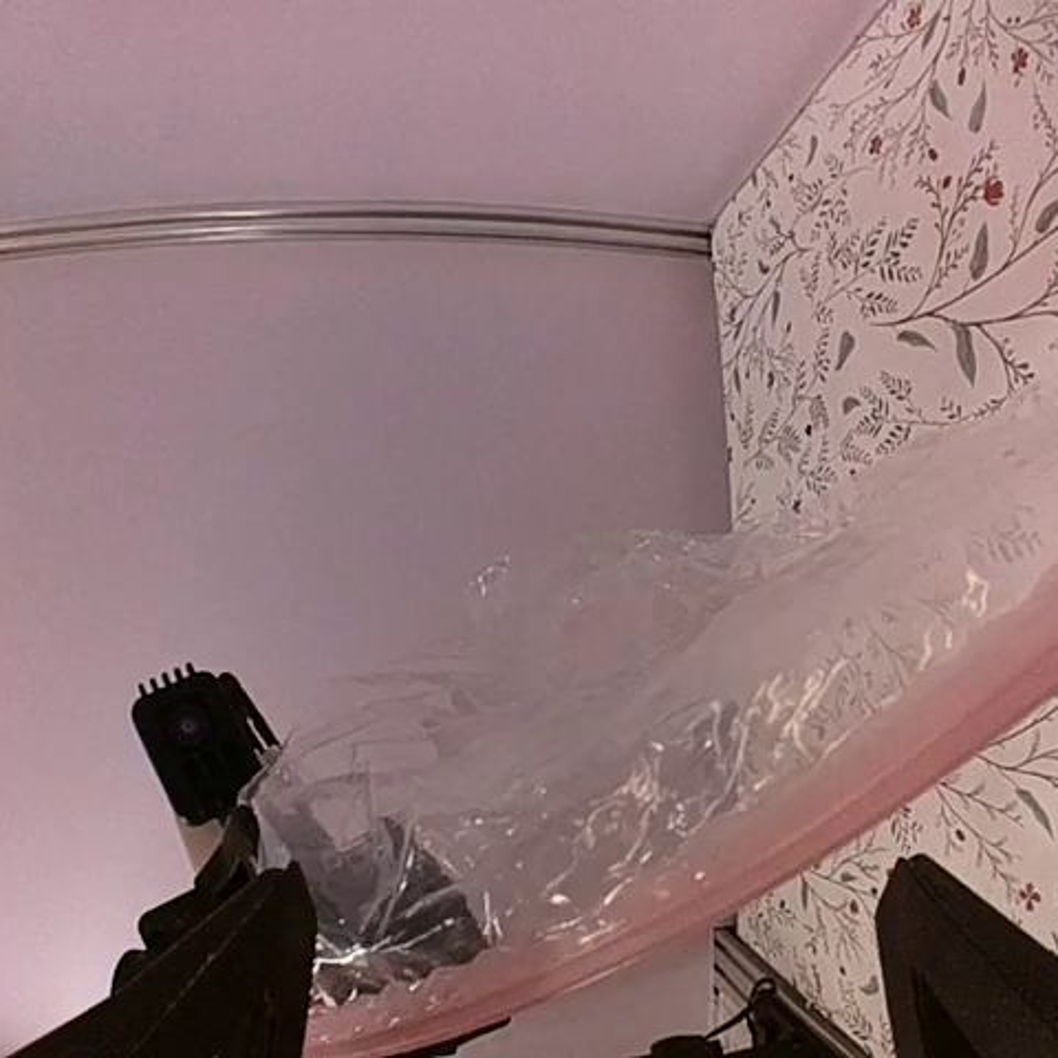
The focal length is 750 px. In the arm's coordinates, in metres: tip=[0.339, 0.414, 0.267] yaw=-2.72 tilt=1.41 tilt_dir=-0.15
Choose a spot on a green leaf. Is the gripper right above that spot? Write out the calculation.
Green leaf: at (981, 241)
Where the gripper would land: right of the picture
Gap right in the picture ≈ -0.180 m
Gap up in the picture ≈ 0.227 m
Picture right, in the arm's axes = (cos(yaw), sin(yaw)) = (cos(-2.72), sin(-2.72)) = (-0.912, -0.409)
Picture up, in the arm's axes = (-sin(yaw), cos(yaw)) = (0.409, -0.912)
Move = gap right × picture right + gap up × picture up = -0.180 × (-0.912, -0.409) + 0.227 × (0.409, -0.912) = (0.257, -0.133) m
Target = tip + move = (0.339, 0.414) + (0.257, -0.133) = (0.596, 0.281) m
Length of the move = √(0.257² + (-0.133)²) = 0.289 m
Lined up (within 0.02 m)? 0.289 ≥ 0.02, so no
